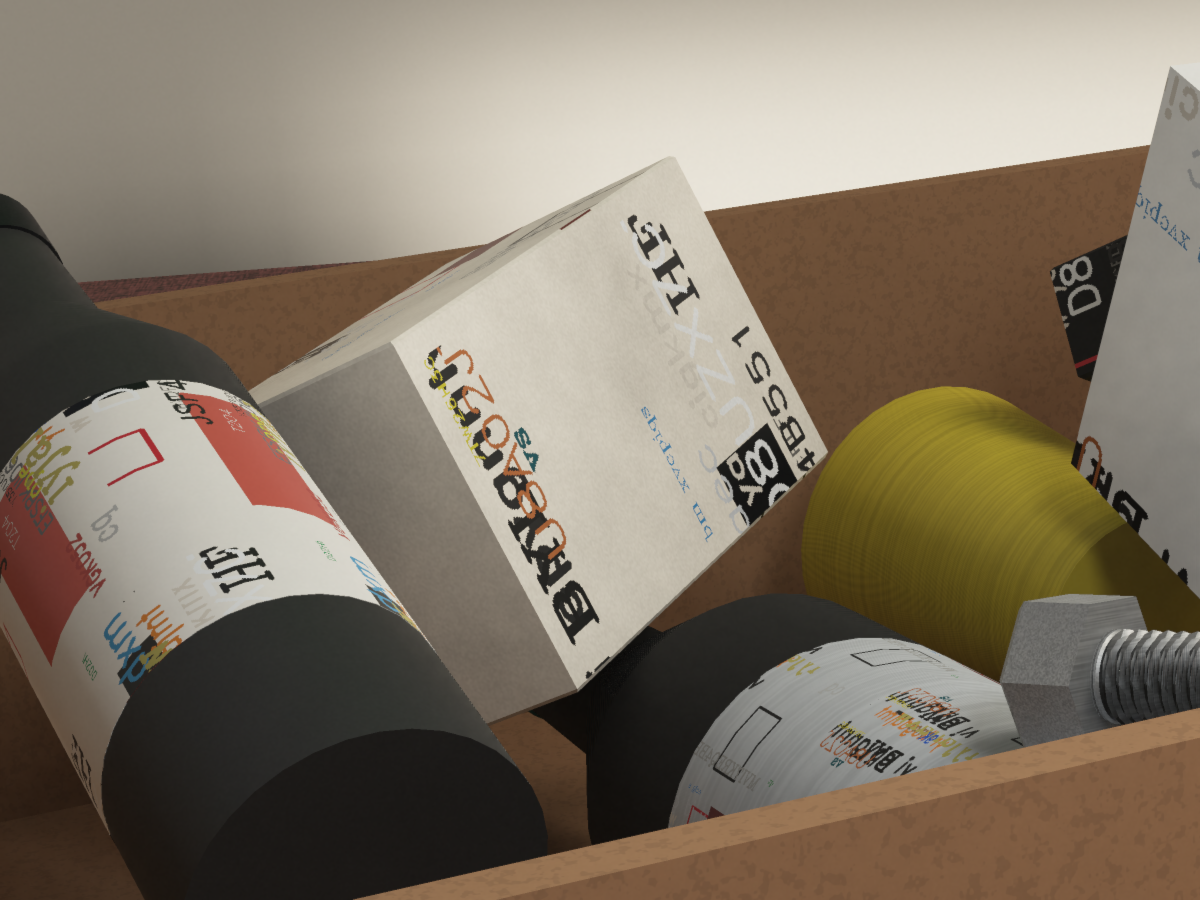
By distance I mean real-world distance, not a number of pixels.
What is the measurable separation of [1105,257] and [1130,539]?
7.4 cm

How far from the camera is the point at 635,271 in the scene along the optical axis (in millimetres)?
690

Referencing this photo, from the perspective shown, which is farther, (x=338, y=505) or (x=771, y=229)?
(x=771, y=229)

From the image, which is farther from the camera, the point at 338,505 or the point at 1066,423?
the point at 1066,423

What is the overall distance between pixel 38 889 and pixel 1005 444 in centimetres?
24.2

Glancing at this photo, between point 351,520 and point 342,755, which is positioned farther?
point 351,520

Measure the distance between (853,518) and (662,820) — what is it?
0.625ft

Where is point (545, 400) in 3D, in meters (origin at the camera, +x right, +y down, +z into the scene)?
(-0.011, -0.010, 0.646)

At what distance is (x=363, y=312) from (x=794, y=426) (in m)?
0.122

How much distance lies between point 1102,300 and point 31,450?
0.938 feet

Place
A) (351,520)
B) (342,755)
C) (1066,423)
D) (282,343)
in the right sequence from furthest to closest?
(1066,423) → (282,343) → (351,520) → (342,755)

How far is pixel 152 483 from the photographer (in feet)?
1.815

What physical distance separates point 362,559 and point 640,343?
0.476ft

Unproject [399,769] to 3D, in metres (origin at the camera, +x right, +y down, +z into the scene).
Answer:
(-0.030, 0.048, 0.497)

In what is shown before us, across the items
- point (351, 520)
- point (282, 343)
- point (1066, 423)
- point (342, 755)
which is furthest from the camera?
point (1066, 423)

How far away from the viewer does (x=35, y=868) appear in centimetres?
74.4

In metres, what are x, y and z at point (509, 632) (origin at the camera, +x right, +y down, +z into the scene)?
(-0.017, 0.034, 0.623)

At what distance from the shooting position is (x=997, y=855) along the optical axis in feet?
1.370

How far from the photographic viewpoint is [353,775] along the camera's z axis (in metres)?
0.494

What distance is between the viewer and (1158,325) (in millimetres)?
674

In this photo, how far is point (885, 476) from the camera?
78.3 centimetres

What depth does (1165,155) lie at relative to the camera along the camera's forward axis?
2.177 feet

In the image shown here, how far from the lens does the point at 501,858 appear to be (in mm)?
514
